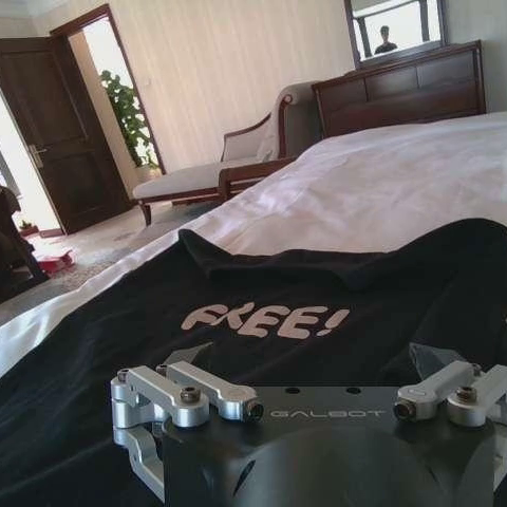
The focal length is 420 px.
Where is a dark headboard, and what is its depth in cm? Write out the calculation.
Pixel: (435, 85)
Opposite edges: (318, 101), (482, 77)
Apparent span = √((482 − 318)² + (101 − 77)²) = 166 px
Physical span ≈ 112.3 cm
Distance = focal length × physical span ÷ apparent span = 420 × 112.3 ÷ 166 = 284.1 cm
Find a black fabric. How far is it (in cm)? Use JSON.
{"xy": [38, 448], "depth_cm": 30.2}
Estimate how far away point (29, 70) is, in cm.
414.8
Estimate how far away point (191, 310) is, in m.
0.462
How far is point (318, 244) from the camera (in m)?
0.593
